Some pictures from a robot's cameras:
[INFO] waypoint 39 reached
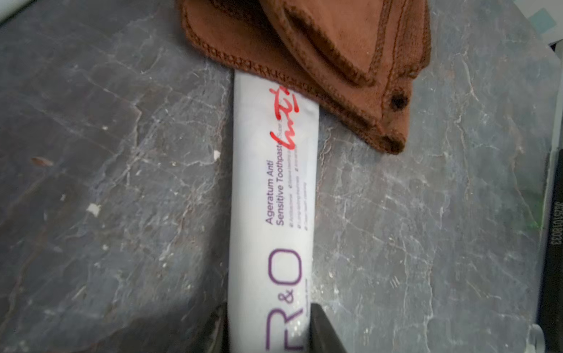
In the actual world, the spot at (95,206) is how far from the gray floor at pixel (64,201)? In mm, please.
It comes to 11 mm.

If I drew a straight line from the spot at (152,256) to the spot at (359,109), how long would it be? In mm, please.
Roughly 123 mm.

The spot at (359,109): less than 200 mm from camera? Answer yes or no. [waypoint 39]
yes

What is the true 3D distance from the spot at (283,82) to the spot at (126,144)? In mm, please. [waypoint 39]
Looks like 78 mm.

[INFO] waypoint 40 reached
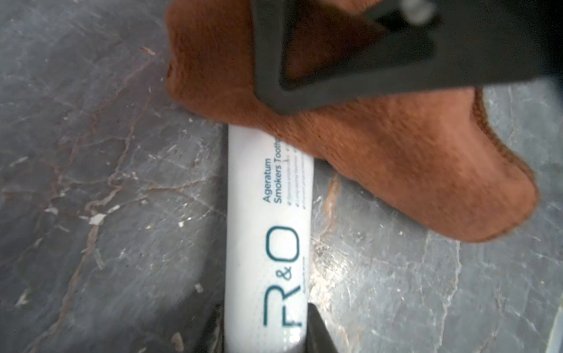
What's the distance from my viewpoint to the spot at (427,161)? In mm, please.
Estimated at 99 mm.

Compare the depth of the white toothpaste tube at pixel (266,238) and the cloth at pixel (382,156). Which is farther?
I'd go with the cloth.

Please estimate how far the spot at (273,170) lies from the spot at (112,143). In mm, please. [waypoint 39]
It's about 68 mm.

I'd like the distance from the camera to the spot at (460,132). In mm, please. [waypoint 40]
It's roughly 98 mm from the lens.

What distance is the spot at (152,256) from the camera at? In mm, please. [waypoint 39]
Estimated at 91 mm.

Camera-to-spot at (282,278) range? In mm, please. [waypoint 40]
Somewhere near 77 mm.

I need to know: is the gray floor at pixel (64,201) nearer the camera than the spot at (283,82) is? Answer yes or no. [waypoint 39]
yes

